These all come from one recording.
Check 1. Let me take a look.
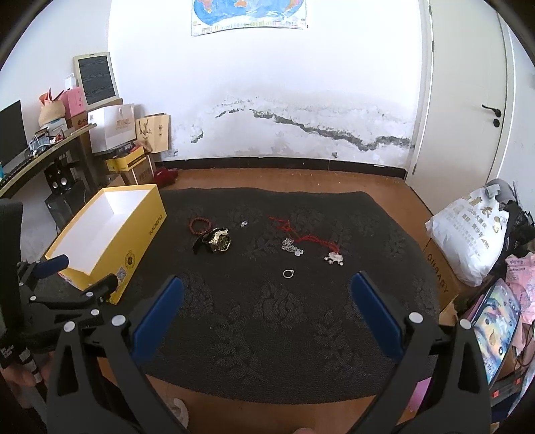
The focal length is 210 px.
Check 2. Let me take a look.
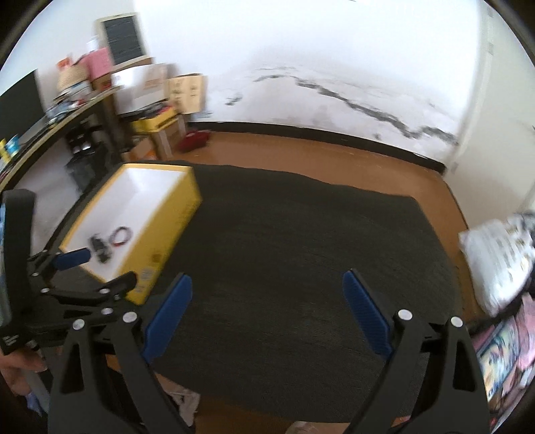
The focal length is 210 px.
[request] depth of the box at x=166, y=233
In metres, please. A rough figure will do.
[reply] Estimated at 0.4 metres.
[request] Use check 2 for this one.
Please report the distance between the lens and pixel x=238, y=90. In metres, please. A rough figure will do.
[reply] It's 1.4 metres away.
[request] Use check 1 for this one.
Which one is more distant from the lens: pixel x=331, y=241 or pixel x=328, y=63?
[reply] That would be pixel x=328, y=63.
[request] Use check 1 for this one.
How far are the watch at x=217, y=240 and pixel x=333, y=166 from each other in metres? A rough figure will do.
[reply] My estimate is 1.6 metres.
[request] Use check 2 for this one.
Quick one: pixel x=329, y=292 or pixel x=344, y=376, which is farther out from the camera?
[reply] I think pixel x=329, y=292.
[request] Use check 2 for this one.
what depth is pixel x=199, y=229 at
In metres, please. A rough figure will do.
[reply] About 0.5 metres from the camera.
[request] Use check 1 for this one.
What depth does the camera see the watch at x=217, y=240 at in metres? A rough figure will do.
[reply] Roughly 0.4 metres.
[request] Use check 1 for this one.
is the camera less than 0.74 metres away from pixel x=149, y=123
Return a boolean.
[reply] False
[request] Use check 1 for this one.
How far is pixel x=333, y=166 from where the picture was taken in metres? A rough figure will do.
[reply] That's 1.7 metres.
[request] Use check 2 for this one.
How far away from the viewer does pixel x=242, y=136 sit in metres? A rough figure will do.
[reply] 1.7 metres or so.
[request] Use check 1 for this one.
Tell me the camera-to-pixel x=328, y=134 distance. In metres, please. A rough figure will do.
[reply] The depth is 1.6 metres.
